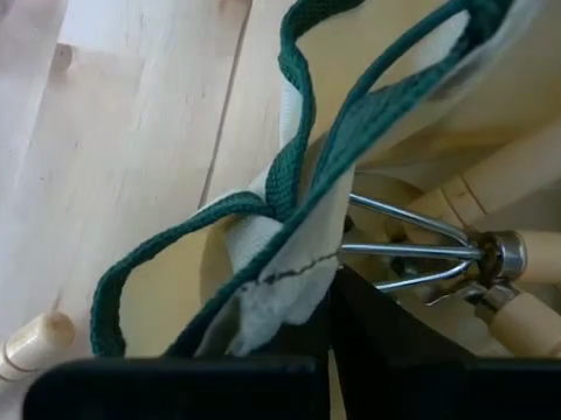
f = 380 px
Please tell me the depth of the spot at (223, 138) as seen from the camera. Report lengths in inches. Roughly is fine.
7 in
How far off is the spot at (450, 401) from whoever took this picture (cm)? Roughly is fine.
4 cm
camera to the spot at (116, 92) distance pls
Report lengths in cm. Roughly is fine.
19 cm
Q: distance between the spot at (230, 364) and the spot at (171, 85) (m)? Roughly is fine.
0.18 m
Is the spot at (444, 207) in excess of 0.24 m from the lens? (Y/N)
N
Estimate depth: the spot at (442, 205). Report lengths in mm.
139 mm
